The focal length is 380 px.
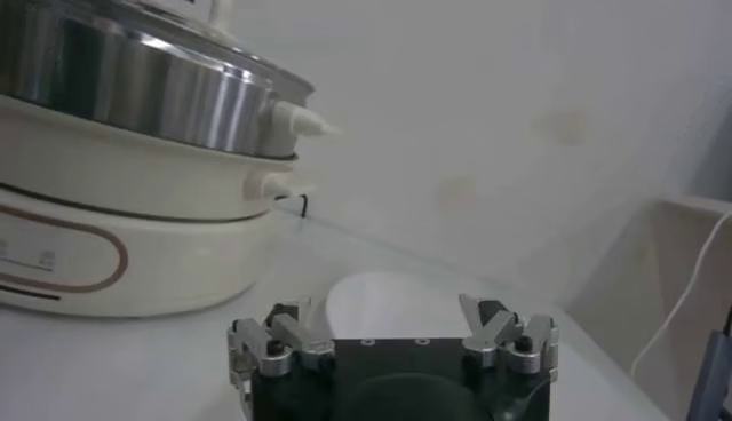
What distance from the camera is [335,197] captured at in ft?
2.466

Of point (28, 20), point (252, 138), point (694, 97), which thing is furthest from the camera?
point (694, 97)

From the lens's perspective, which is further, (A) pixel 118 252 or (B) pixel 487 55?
(B) pixel 487 55

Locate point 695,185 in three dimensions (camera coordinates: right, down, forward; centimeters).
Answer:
(60.1, -5.4, 69.3)

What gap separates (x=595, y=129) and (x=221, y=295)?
0.689 m

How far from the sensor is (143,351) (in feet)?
0.891

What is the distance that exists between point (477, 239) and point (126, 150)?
0.630 meters

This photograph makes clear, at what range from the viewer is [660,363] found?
71.6 cm

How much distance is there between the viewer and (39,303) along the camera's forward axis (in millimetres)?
255

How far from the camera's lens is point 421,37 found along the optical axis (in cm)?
67.9

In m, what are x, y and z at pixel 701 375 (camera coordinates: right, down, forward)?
(0.409, 0.198, 0.465)

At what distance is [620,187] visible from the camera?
2.317ft

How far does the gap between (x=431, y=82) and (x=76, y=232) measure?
1.969ft

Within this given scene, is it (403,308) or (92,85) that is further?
(403,308)

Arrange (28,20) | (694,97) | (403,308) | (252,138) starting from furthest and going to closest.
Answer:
(694,97) > (403,308) > (252,138) > (28,20)

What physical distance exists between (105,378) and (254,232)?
15.2 centimetres

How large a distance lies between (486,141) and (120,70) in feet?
1.983

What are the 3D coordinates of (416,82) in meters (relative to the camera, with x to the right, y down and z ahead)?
(0.086, -0.243, 0.697)

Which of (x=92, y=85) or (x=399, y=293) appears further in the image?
(x=399, y=293)

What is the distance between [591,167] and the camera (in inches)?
27.71

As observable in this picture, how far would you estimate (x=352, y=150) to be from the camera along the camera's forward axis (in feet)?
2.400

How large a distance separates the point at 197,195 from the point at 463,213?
1.819 ft

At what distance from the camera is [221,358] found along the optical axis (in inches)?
11.45
